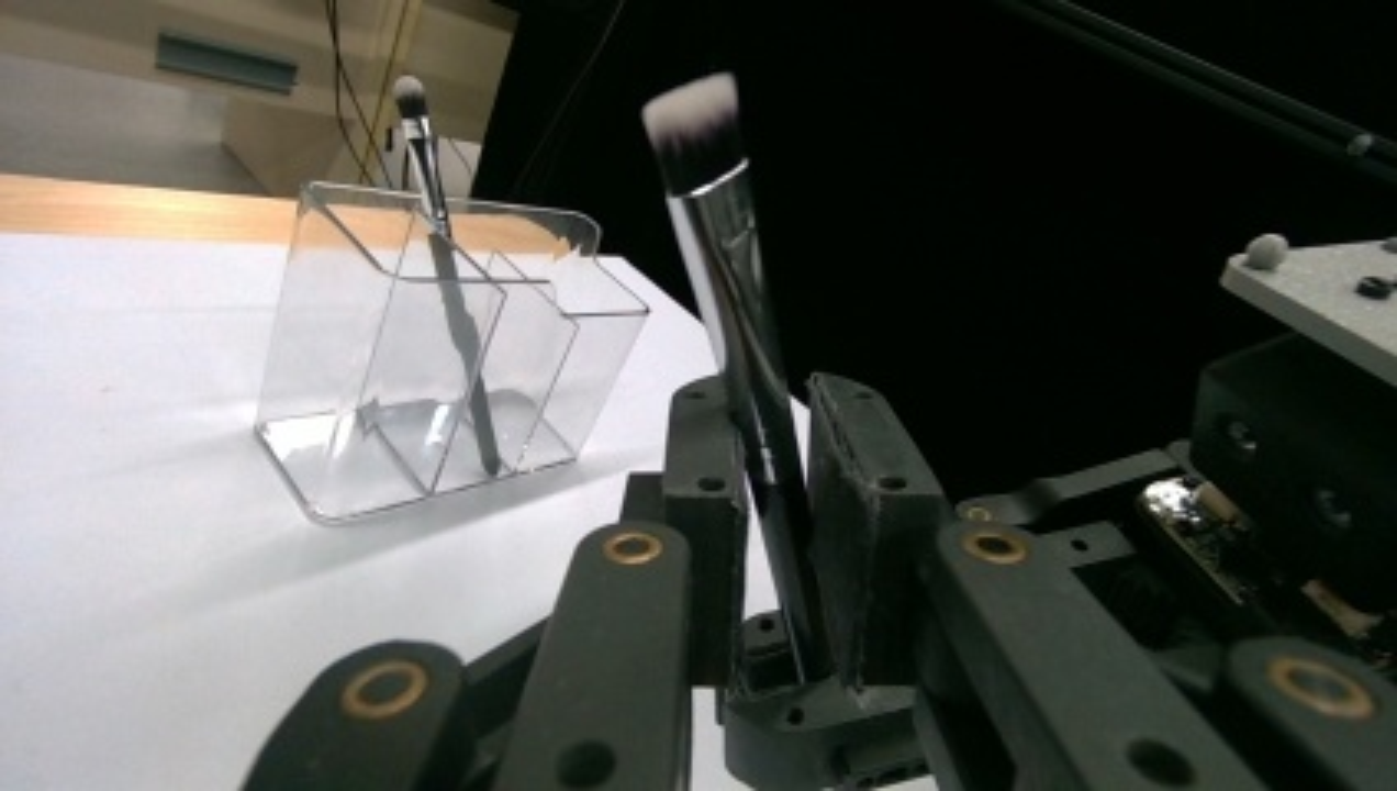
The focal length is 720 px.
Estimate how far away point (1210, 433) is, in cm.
14.4
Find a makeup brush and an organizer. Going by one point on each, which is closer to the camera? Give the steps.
Makeup brush: pixel (690, 120), depth ~ 7.7 cm
Organizer: pixel (453, 341), depth ~ 23.3 cm
Depths: 7.7 < 23.3
Closer to the camera: makeup brush
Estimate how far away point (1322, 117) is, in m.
0.685
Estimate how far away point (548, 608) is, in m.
0.262
